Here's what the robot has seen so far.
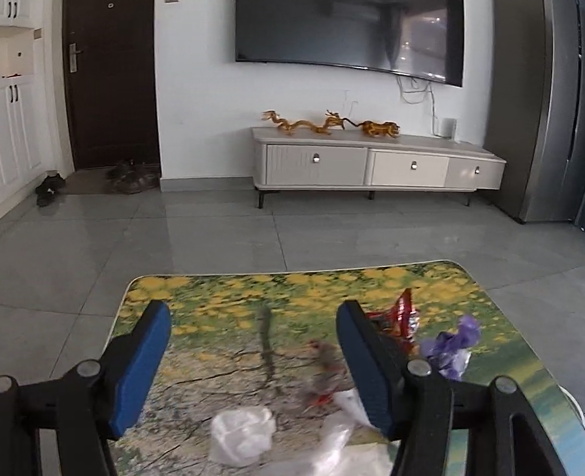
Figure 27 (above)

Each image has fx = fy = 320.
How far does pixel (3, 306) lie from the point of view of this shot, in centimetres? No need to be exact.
87
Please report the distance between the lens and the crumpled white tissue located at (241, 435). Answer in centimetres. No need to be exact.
25
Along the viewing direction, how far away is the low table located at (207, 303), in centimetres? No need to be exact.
44
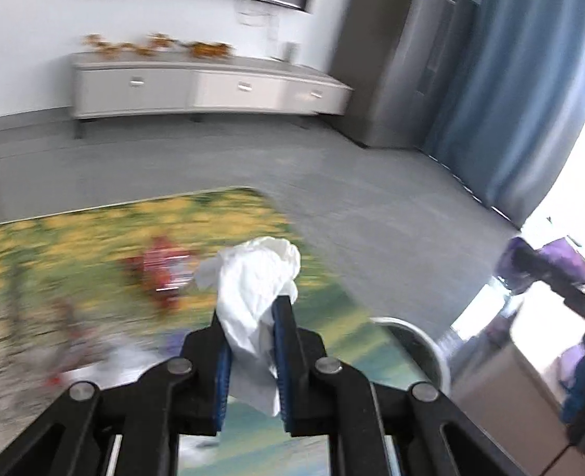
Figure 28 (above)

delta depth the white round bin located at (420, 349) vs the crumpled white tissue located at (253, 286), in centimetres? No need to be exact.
54
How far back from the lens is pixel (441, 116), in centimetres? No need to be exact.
242
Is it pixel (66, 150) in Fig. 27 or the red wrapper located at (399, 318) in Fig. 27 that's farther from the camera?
pixel (66, 150) in Fig. 27
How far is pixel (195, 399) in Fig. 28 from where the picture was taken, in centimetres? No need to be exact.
7
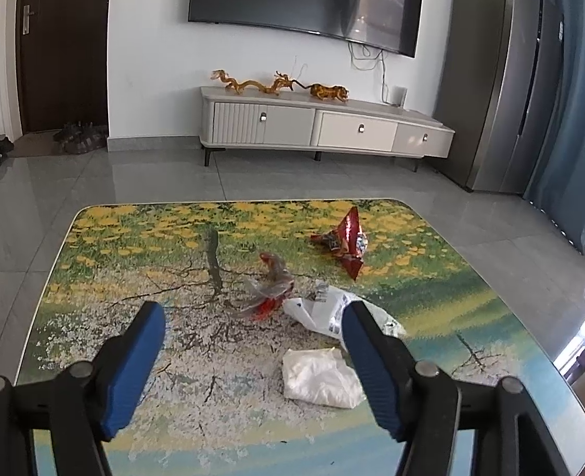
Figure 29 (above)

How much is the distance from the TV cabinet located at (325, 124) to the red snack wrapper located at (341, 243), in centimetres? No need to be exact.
155
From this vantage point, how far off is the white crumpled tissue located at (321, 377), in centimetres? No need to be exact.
26
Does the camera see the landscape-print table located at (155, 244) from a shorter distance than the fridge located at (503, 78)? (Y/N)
Y
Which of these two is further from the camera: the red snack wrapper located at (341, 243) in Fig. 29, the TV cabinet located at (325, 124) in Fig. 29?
TV cabinet
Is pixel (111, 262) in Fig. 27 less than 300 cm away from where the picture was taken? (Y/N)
Y
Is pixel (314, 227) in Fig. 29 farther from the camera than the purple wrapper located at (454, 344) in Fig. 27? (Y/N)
Y
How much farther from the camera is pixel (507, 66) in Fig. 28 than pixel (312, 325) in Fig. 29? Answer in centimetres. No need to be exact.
149
